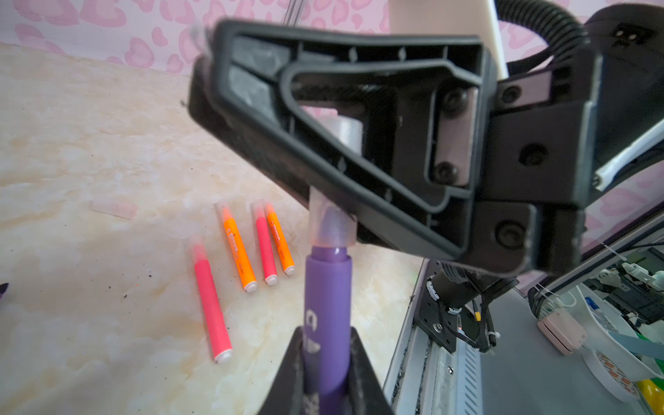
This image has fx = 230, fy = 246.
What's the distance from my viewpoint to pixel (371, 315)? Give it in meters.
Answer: 0.332
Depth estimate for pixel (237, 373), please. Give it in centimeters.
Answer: 21.0
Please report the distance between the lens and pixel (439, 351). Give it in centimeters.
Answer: 34.0
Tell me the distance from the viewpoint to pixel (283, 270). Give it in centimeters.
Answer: 30.5
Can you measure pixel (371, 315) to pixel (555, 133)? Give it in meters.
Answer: 0.312
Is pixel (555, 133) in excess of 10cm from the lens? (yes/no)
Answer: no
